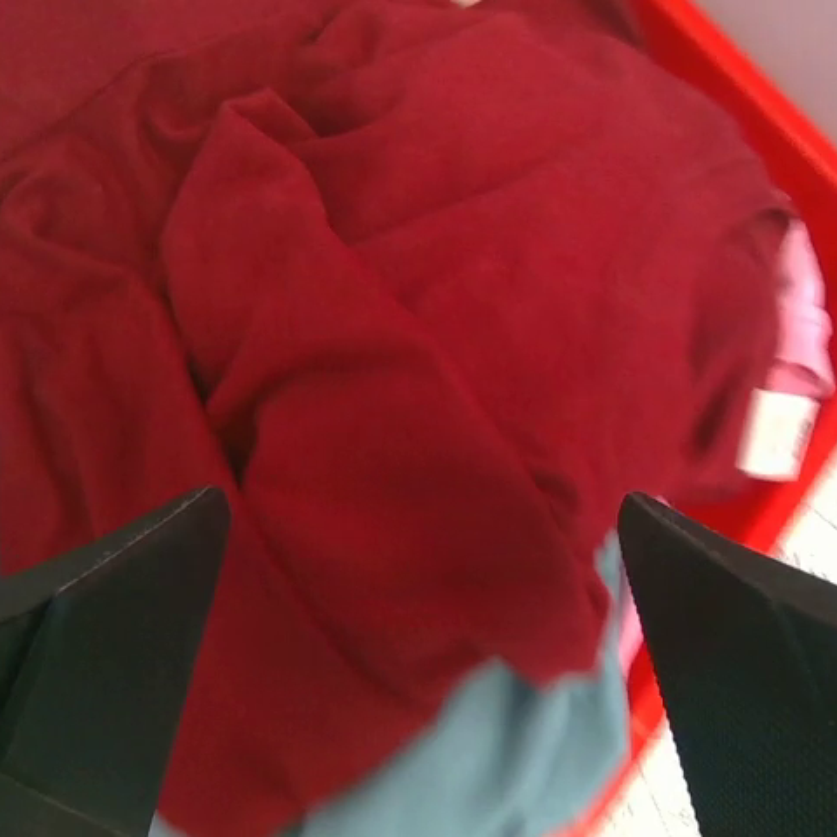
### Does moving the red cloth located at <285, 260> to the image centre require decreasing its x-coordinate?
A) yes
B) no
B

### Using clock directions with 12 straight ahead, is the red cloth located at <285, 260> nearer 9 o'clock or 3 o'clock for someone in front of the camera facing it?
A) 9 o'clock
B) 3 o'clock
B

